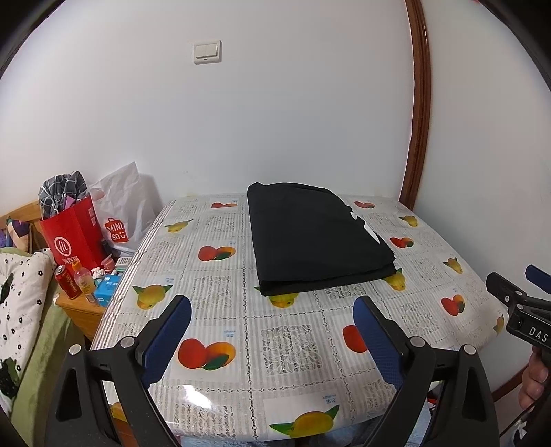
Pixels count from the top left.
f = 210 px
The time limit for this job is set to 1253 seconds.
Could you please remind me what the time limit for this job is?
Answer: The time limit for this job is 1253 seconds.
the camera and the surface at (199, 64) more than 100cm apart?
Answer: nope
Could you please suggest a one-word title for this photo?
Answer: Laundry
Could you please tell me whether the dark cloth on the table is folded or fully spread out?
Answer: Folded
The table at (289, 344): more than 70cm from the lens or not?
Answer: nope
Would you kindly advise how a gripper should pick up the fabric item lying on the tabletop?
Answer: Pinch it gently by an edge and lift slowly so that it doesn't drag or bunch up.
